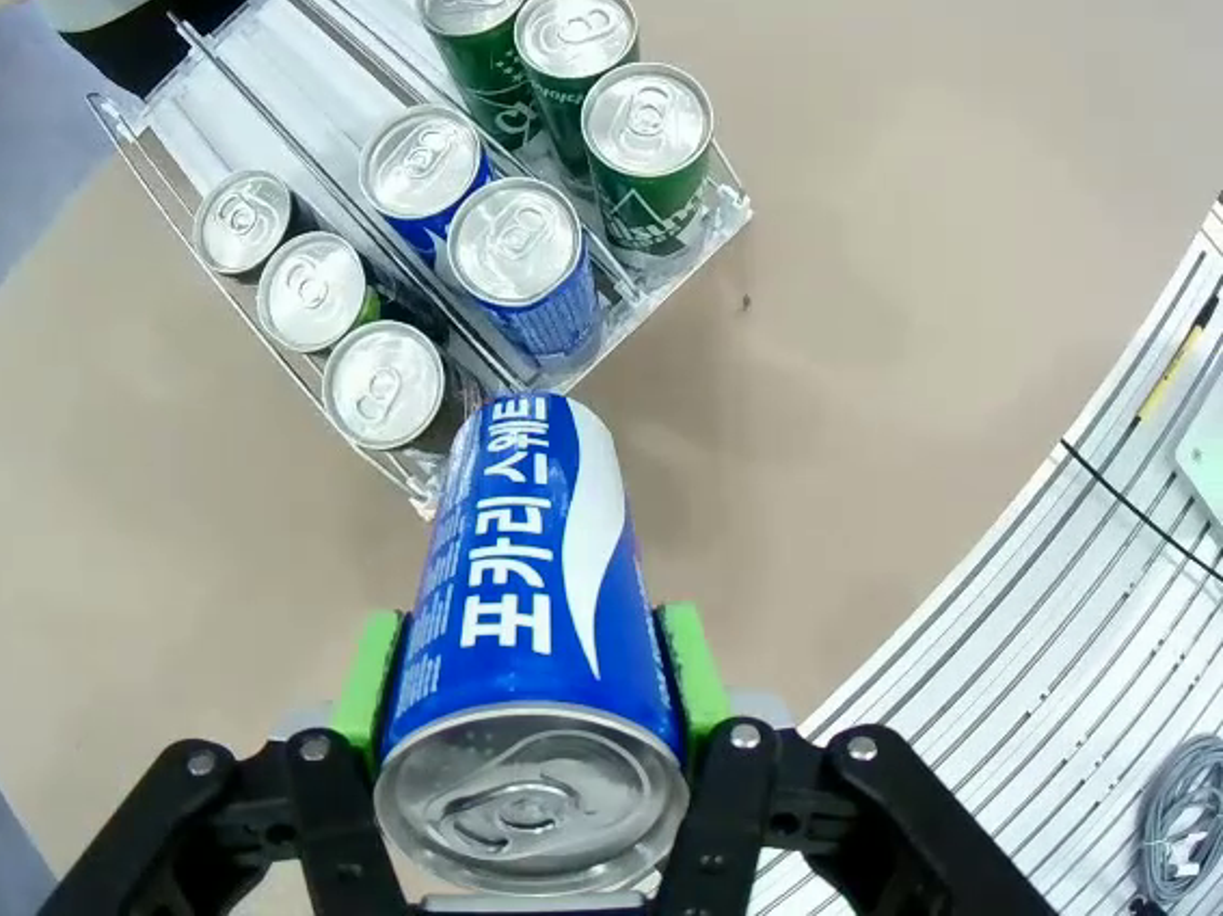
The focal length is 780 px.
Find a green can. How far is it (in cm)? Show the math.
Pixel: (649, 115)
Endpoints: (590, 168), (707, 168)
Apparent size = 707 - 590 = 117 px
Actual size ≈ 4.7 cm
Depth = focal length × actual size / apparent size = 780 × 4.7 / 117 = 31.3 cm
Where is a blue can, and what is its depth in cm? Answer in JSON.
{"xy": [534, 744], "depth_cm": 10.3}
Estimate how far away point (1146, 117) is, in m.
0.388
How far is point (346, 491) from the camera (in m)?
0.436
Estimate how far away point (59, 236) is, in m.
0.505
